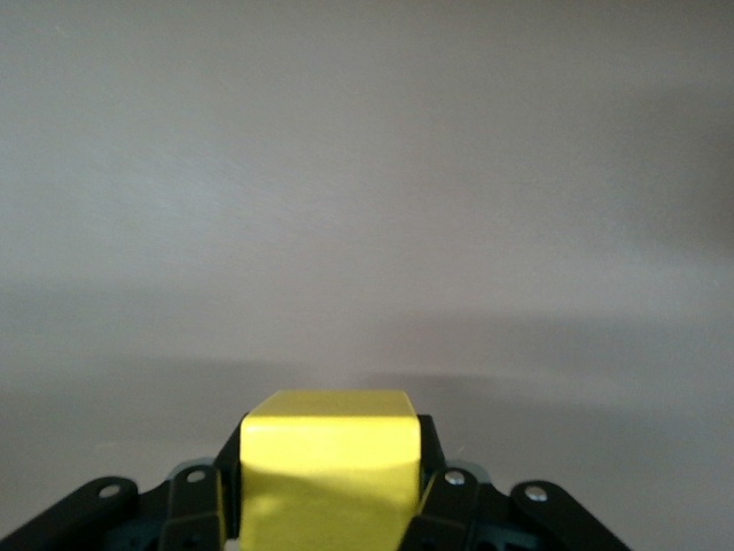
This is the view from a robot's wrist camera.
Input: What's the straight distance from the surface at 592,467 over to the yellow block @ 329,465? Write numbers in words.
Output: twenty centimetres
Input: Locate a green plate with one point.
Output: not visible
Input: how far away is the surface at 410,437 from the surface at 555,463
Write numbers in words.
Output: seventeen centimetres
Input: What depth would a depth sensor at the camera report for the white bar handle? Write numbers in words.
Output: no white bar handle in this image
